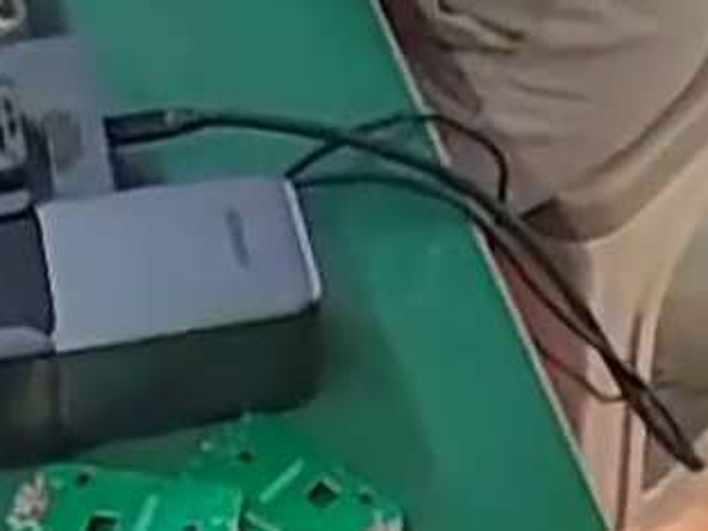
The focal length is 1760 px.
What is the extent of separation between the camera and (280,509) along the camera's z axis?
0.502m

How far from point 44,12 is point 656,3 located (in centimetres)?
31.8

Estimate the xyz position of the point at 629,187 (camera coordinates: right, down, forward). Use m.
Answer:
(0.145, -0.041, 0.924)

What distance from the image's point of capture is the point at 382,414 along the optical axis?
0.525 metres

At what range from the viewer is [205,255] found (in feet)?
1.650

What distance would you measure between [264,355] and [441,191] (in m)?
0.107

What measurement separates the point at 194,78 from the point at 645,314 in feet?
1.372

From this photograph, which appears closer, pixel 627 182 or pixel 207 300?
pixel 207 300

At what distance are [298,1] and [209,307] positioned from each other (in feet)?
0.689

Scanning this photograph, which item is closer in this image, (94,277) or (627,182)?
(94,277)

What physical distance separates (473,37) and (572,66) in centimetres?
5.7

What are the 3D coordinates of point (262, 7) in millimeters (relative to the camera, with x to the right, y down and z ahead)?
(-35, -98, 665)

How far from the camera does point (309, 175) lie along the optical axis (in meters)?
0.572

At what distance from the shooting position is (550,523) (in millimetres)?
505

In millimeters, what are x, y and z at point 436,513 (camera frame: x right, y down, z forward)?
(24, 70, 502)

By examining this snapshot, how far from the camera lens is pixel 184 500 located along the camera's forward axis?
50.0cm

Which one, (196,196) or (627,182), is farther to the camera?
(627,182)

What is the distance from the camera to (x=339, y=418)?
0.522 meters

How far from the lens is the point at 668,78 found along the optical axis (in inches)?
34.73

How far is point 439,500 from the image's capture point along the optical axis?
50.5 centimetres

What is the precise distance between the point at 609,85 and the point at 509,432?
0.361 metres
